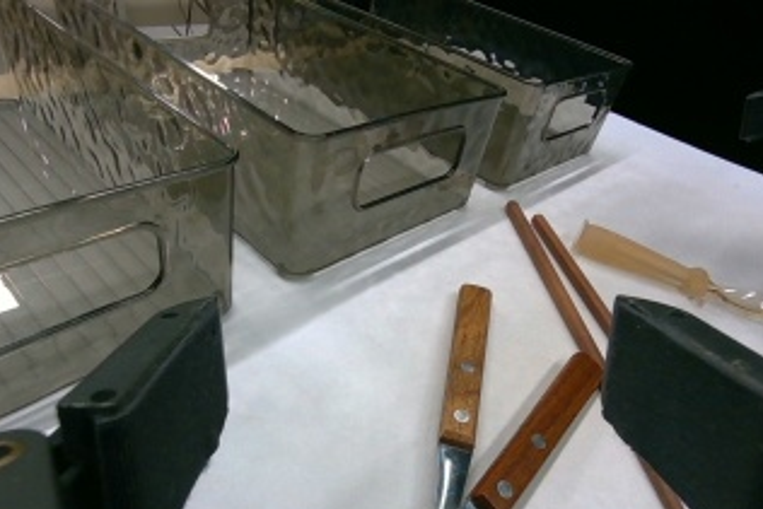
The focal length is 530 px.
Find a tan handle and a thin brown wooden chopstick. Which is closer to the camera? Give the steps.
Tan handle: pixel (503, 483), depth: about 17.9 cm
Thin brown wooden chopstick: pixel (563, 261), depth: about 31.0 cm
Depths: 17.9 < 31.0
Closer to the camera: tan handle
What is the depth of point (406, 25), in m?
0.552
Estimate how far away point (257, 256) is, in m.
0.268
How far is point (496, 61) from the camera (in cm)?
49.4
